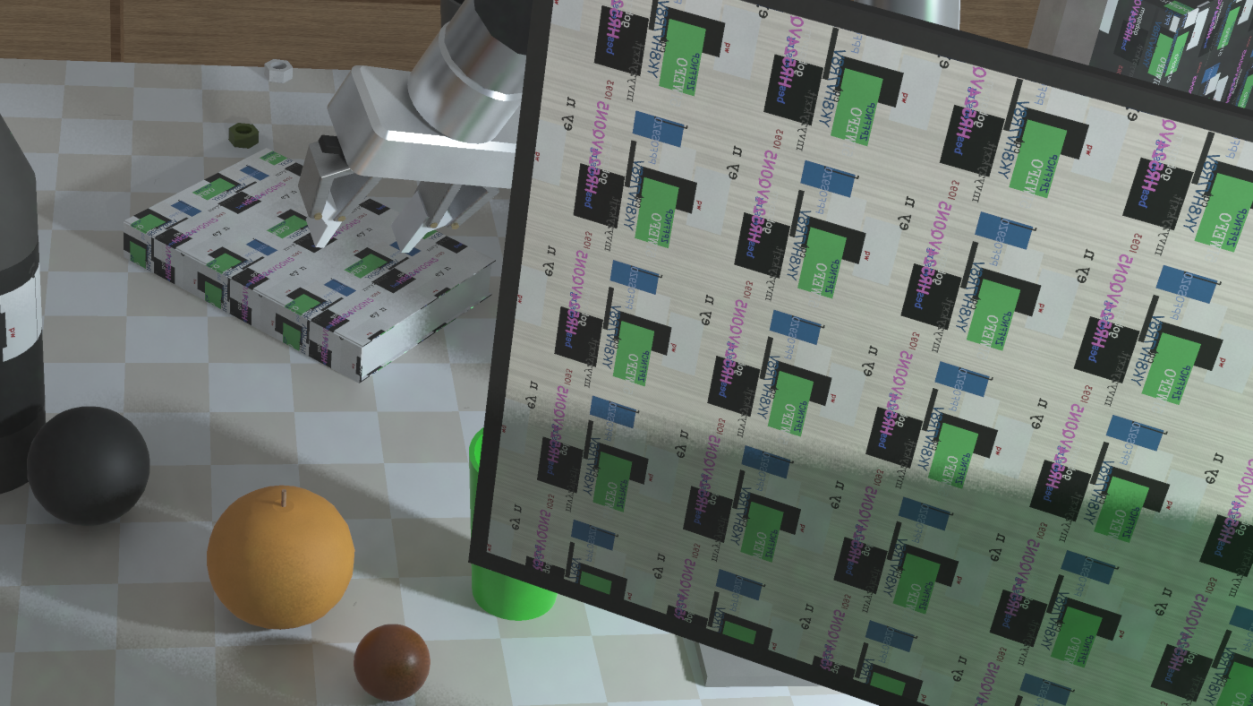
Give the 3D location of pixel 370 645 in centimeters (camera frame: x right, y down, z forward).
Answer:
(-13.1, 15.0, 104.0)

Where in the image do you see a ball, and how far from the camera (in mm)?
(88,466), 1097 mm

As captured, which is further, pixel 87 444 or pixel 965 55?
pixel 87 444

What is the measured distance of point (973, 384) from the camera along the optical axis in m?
0.840

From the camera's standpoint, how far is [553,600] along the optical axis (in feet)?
3.707

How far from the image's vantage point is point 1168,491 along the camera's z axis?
834 mm

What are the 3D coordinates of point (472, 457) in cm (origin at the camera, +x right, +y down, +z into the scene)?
(-8.2, 5.5, 107.6)

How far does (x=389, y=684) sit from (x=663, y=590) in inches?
6.68

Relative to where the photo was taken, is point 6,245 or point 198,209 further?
point 198,209

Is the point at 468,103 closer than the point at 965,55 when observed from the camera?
No

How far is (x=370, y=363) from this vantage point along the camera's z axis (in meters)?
1.284

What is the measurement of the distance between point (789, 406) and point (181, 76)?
2.768ft

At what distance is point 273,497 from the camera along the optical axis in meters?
1.069

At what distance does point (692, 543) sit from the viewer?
36.83 inches

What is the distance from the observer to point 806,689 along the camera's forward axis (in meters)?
1.107

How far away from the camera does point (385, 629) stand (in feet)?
3.433

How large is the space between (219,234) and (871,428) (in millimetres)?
617

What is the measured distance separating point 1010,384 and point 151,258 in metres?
0.700
